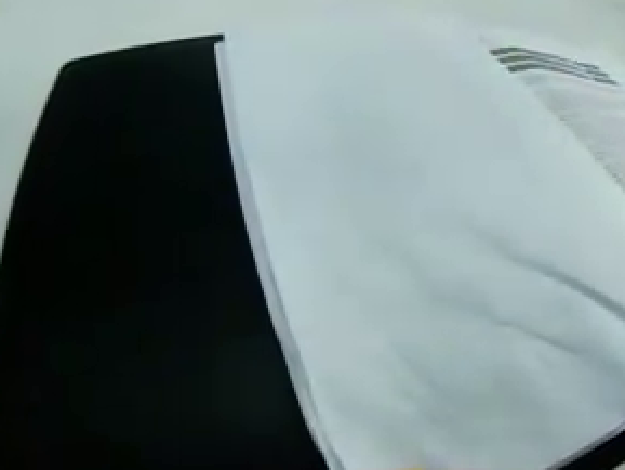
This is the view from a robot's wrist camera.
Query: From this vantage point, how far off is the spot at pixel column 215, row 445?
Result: approx. 121mm
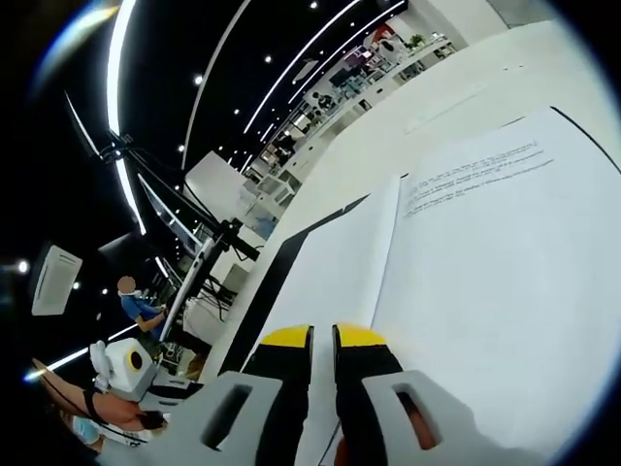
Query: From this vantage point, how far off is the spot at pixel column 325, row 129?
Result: approx. 2350mm
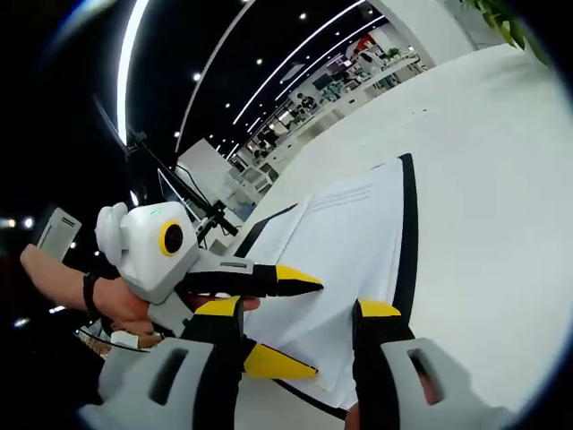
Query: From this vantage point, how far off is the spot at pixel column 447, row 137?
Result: approx. 187mm
